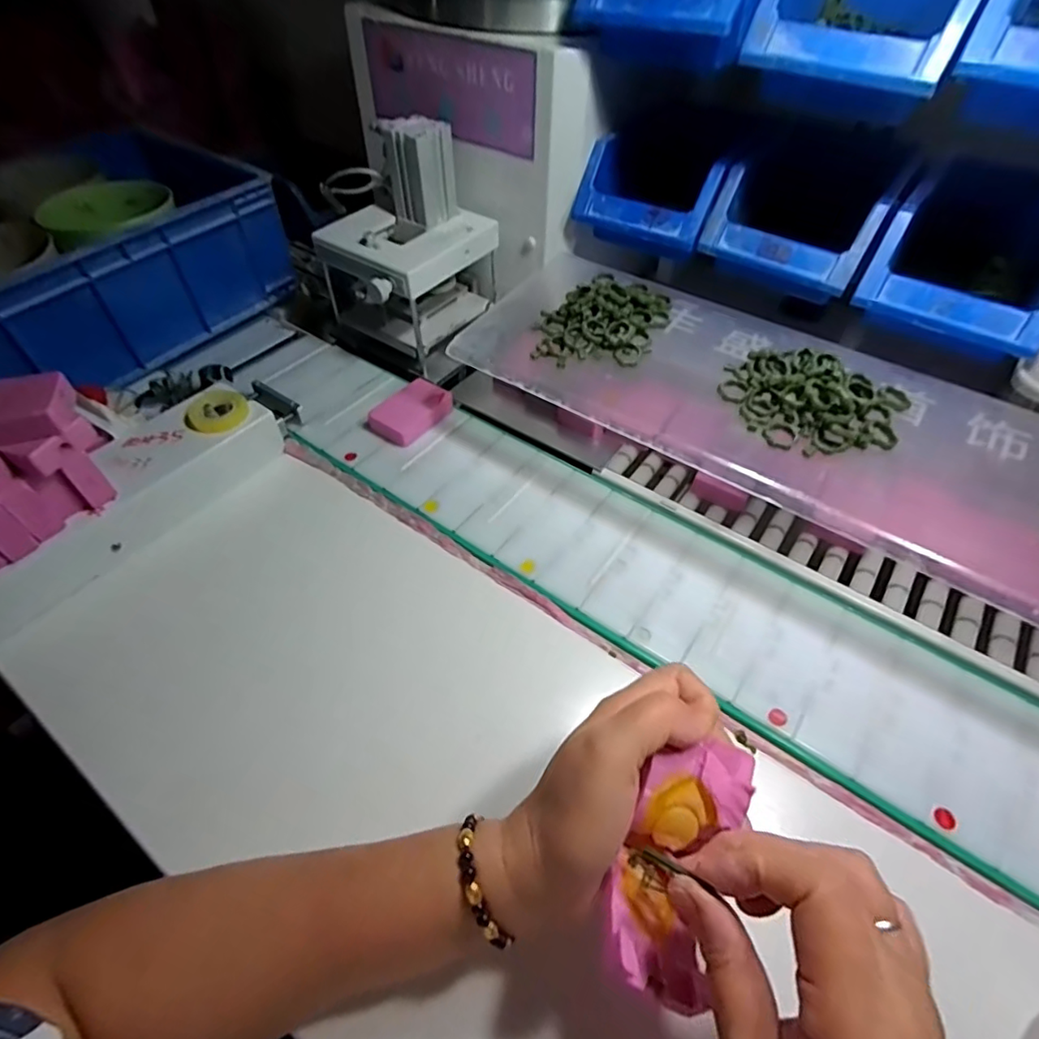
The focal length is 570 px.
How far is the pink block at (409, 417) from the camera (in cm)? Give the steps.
Endpoints: (380, 437), (444, 389)
Actual span: about 7.3 cm
Apparent span = sqrt((444 - 380)^2 + (437 - 389)^2) = 80 px
Depth = focal length * actual span / apparent span = 570 * 7.3 / 80 = 52.0 cm
